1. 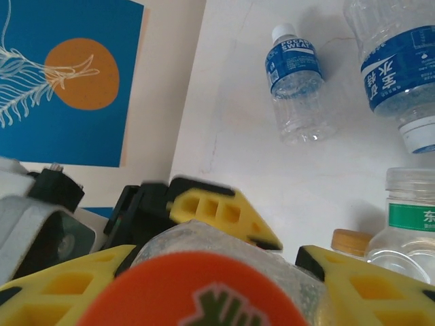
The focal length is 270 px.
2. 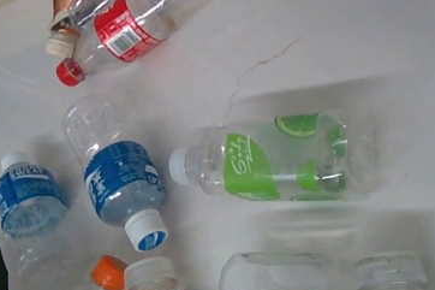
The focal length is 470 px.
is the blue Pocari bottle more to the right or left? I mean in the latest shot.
Left.

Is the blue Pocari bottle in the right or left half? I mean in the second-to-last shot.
Right.

